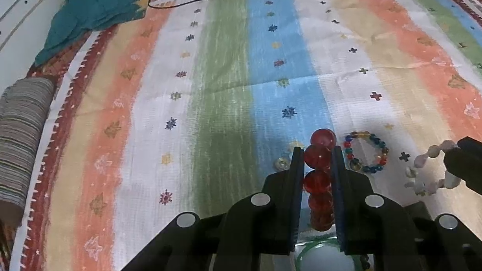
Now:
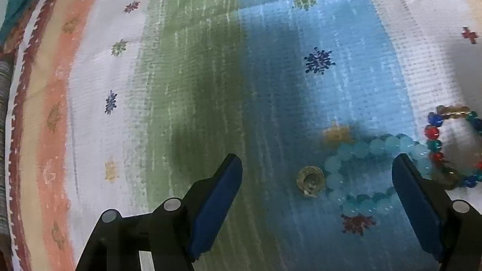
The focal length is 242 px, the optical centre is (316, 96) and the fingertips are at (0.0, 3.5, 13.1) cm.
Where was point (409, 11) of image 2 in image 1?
[339, 87]
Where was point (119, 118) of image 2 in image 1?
[178, 132]
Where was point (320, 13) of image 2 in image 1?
[291, 89]
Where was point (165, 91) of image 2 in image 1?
[208, 121]
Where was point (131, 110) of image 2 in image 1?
[186, 128]
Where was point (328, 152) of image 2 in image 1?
[291, 152]
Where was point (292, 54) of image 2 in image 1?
[276, 109]
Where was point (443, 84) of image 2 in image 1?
[354, 121]
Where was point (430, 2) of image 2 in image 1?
[353, 80]
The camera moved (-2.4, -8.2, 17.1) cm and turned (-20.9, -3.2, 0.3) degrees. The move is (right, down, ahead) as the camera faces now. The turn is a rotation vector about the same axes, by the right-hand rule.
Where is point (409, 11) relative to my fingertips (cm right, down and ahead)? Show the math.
In image 1: (339, 87)
Lens distortion: too large to triangulate
Estimated depth ≈ 19.5 cm
Right of the camera ≈ 8.3 cm
Down from the camera ≈ -7.6 cm
From the fingertips = (right, down, depth) - fingertips = (8.3, -7.6, 19.5) - (0.0, 3.5, 13.1) = (8.3, -11.1, 6.4) cm
If I closed now, would that point be between the fingertips? no
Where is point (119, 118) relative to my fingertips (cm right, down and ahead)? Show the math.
In image 1: (178, 132)
Lens distortion: too large to triangulate
Estimated depth ≈ 15.3 cm
Right of the camera ≈ -16.6 cm
Down from the camera ≈ 1.9 cm
From the fingertips = (right, down, depth) - fingertips = (-16.6, 1.9, 15.3) - (0.0, 3.5, 13.1) = (-16.6, -1.6, 2.2) cm
If I closed now, would that point be between the fingertips? no
